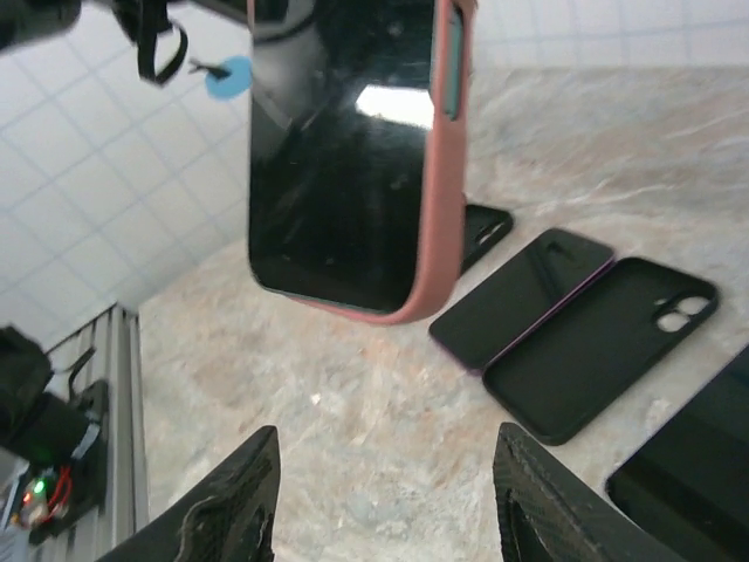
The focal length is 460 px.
**Does shifting the gripper rightward move it toward the phone at [339, 152]?**
no

**How should the pink case at [431, 212] be displaced, using the camera's left/right, up/down and forward/back directions, so that it sits where the phone at [339, 152] is?**
left 0.7 in, then up 0.6 in, then forward 0.7 in

